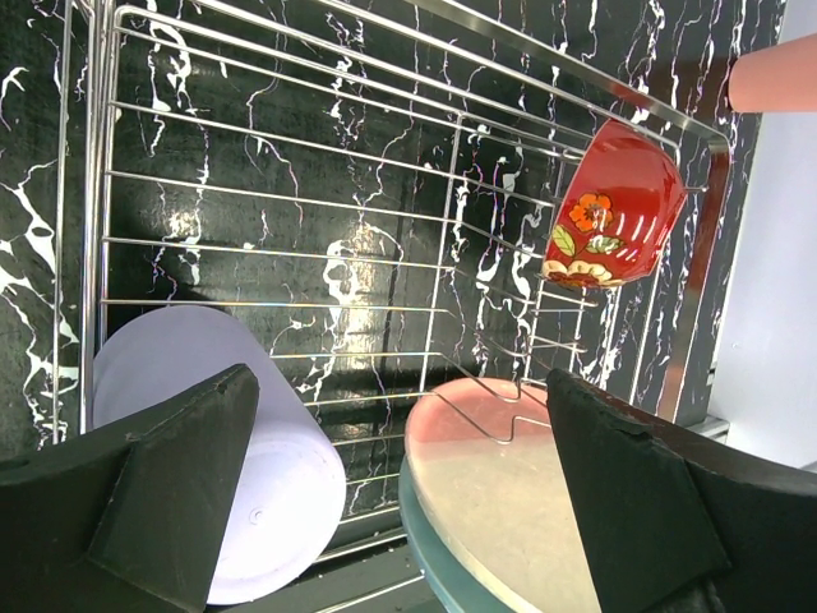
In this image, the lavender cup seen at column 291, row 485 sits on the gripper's left.
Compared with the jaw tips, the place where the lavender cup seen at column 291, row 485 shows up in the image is lower.
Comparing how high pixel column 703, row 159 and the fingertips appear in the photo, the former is higher.
